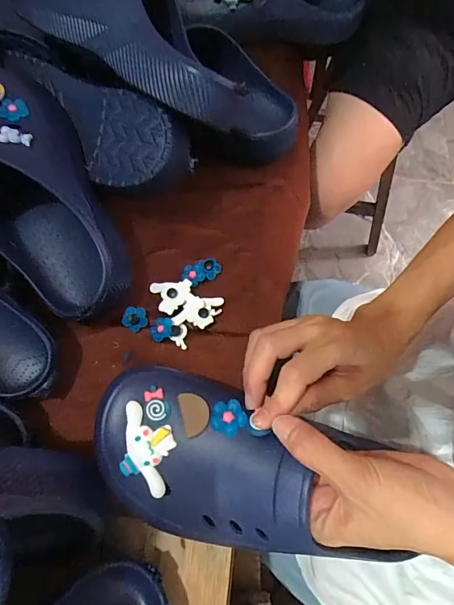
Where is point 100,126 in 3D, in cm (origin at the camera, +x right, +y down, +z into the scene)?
(-12.7, -17.6, 38.3)

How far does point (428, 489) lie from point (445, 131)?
150.3 centimetres

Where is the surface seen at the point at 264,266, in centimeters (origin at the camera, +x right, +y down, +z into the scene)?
(4.2, -4.0, 42.4)

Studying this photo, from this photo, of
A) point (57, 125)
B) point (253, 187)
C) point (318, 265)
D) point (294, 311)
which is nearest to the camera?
point (57, 125)

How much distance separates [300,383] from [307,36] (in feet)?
1.888

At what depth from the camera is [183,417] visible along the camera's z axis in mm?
264

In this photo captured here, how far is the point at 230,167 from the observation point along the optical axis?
1.521 ft

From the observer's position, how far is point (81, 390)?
1.213 ft

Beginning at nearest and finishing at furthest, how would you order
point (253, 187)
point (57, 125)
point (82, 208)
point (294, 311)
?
point (82, 208) < point (57, 125) < point (253, 187) < point (294, 311)

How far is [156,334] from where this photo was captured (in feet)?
1.238

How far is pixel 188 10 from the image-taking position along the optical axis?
546 mm

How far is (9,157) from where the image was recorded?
0.327m

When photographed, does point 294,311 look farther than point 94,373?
Yes

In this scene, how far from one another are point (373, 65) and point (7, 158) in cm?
68.0

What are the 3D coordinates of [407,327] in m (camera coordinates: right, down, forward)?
(0.147, 0.021, 0.311)

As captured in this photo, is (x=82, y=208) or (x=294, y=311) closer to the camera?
(x=82, y=208)

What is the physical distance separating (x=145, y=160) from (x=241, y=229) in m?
0.133

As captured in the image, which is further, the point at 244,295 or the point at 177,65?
the point at 244,295

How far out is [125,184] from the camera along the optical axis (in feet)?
1.198

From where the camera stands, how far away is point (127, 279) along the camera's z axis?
389 mm

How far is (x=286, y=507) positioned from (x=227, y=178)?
361mm

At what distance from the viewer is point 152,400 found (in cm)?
26.5

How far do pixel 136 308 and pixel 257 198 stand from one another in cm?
19.8
